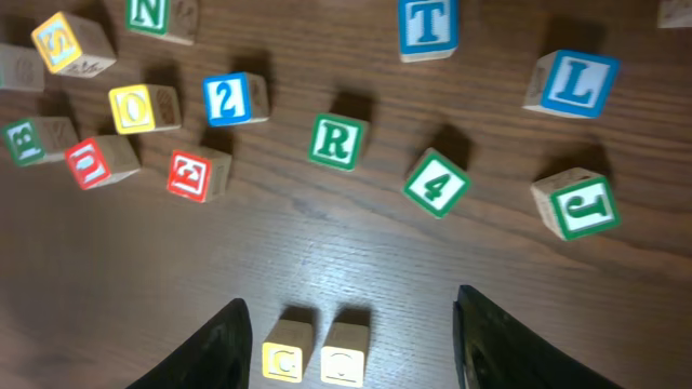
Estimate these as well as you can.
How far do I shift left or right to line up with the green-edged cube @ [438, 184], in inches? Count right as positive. 2.2
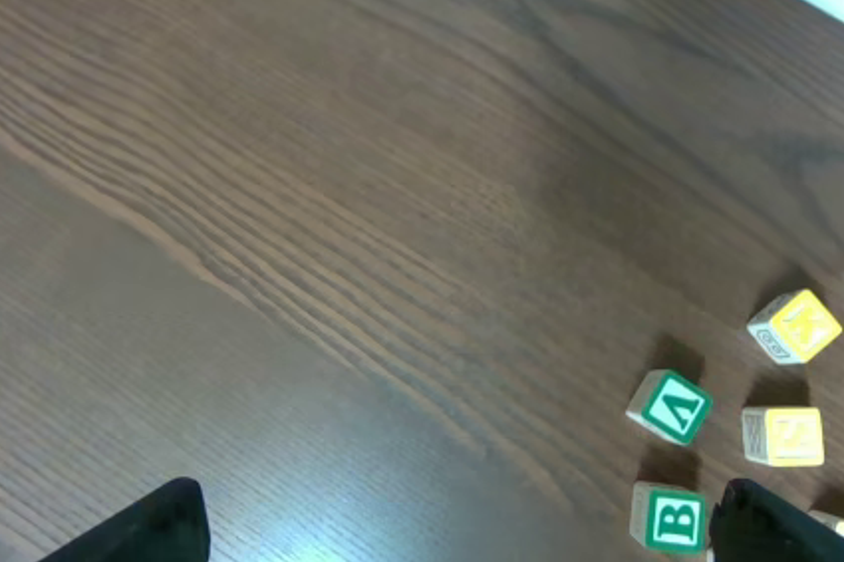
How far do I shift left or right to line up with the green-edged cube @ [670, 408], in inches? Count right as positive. 4.5
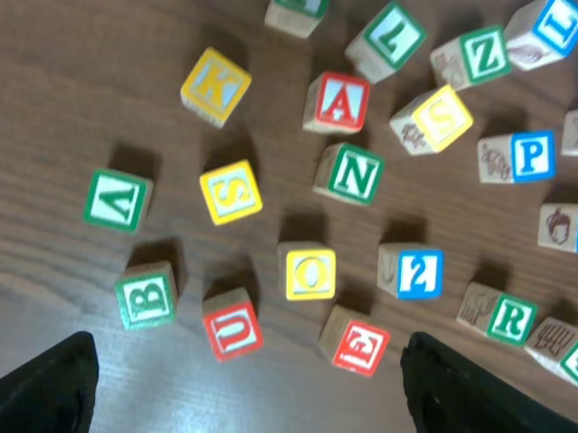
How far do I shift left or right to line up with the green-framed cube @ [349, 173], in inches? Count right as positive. 2.4
